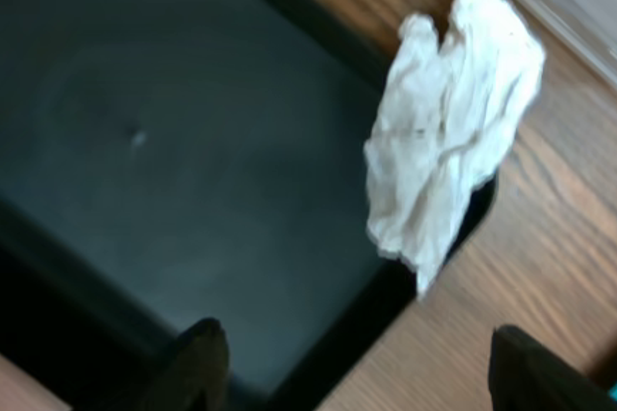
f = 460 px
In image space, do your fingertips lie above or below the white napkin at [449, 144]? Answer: Below
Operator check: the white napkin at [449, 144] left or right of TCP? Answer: Right
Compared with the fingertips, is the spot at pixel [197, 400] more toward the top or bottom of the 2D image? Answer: Bottom
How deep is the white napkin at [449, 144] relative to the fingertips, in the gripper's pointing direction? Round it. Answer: 3 inches
